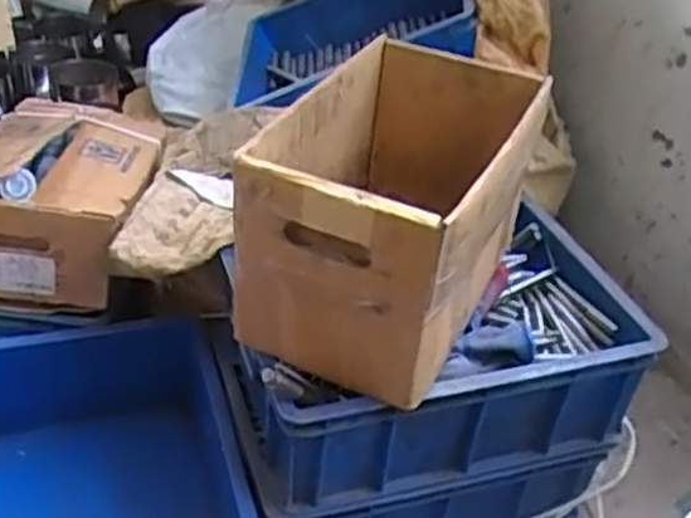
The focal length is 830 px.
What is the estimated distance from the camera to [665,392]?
1201mm

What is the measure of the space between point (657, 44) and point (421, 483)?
2.502 feet

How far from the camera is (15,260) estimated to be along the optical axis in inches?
37.18

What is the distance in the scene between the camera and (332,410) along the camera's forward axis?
2.368 feet

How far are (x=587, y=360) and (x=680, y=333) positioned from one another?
0.540 meters

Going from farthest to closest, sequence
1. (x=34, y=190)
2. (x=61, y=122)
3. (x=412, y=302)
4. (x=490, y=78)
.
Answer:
(x=61, y=122), (x=34, y=190), (x=490, y=78), (x=412, y=302)

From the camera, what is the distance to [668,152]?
1245 mm

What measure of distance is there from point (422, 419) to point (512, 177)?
235 millimetres

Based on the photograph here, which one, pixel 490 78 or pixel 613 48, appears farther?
pixel 613 48

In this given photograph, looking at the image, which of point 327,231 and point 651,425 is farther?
point 651,425

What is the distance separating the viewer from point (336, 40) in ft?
4.695

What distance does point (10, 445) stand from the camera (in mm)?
972

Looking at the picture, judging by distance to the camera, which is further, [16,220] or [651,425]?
[651,425]

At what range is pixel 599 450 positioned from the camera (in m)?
0.909

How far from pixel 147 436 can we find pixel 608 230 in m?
0.856

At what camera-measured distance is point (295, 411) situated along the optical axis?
720mm

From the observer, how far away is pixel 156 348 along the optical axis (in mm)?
940

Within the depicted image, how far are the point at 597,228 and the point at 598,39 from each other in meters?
0.321

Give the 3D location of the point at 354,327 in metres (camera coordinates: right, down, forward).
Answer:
(0.007, 0.058, 0.704)

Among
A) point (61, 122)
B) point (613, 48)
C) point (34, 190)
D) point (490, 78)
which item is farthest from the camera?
point (613, 48)

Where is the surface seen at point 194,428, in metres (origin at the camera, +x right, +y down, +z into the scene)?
(-0.169, 0.189, 0.920)

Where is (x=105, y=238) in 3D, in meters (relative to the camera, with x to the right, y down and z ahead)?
(-0.272, -0.024, 0.927)

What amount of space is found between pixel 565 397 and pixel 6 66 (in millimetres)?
1140
